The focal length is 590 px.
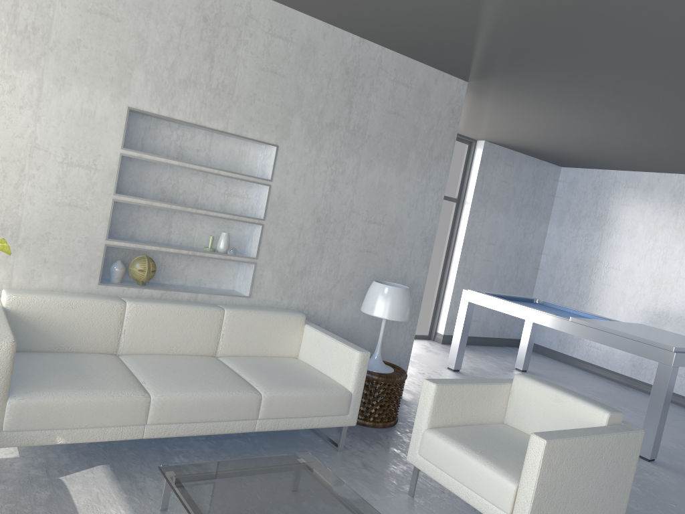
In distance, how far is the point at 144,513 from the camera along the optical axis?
239 centimetres

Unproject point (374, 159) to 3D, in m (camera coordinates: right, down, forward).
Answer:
(0.22, -0.69, 4.18)

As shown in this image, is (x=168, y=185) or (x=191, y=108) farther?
(x=168, y=185)

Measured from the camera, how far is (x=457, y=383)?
3.06 metres

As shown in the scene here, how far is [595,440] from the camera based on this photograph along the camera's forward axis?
2.62 meters

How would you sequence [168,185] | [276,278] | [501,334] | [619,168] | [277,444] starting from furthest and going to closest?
[501,334] → [619,168] → [276,278] → [168,185] → [277,444]

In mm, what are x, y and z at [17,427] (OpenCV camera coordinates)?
(-1302, 685, 2379)

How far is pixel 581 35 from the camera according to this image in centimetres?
314

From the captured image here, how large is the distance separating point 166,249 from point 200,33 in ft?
4.07

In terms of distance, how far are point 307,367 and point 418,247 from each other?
4.73 ft

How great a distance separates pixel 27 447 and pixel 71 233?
1.09m

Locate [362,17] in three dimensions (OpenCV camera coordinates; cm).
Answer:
(12, -143, 353)

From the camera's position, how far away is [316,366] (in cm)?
365

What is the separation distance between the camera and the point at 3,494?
233cm

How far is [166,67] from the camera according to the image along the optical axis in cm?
328

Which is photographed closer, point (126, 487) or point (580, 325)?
point (126, 487)

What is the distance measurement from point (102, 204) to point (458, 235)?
15.9ft

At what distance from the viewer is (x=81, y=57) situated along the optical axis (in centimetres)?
303

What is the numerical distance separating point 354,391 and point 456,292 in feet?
13.5

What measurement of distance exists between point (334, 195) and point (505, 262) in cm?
423

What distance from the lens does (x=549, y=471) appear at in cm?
246

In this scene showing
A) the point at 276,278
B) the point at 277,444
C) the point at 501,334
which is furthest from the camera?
the point at 501,334

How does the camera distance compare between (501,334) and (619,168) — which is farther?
(501,334)
